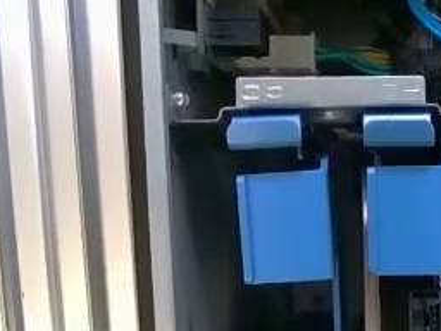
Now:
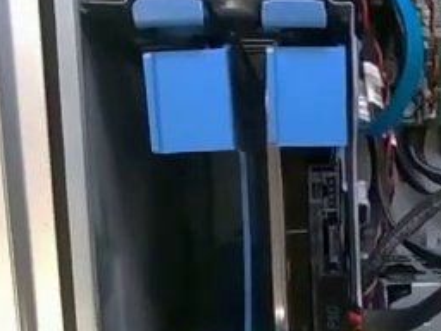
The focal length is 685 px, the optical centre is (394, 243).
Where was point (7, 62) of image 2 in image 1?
[88, 127]
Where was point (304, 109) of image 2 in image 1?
[406, 236]
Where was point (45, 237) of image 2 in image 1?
[124, 304]
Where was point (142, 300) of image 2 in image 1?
out of view
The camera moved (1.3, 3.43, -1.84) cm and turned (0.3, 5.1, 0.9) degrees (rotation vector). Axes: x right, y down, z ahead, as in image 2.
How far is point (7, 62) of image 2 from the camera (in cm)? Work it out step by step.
In image 1: (88, 127)
Lens distortion: too large to triangulate
Depth ≈ 30.7 cm
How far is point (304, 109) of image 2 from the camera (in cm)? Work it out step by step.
In image 1: (406, 236)
Lens distortion: small
Without the rotation = (406, 236) rotated by (-0.3, -5.1, -0.9) degrees = (345, 240)
Shift in y = 240 - 109 = 131 px
Pixels from centre = 240 - 243 = -3 px
Depth = (focal length * move down - pixels from centre * move ahead) / shift = (685 * 3.43 - (-3) * (-1.84)) / 131 = (2349.55 - 5.52) / 131 = 2344.03 / 131 = 17.9 cm
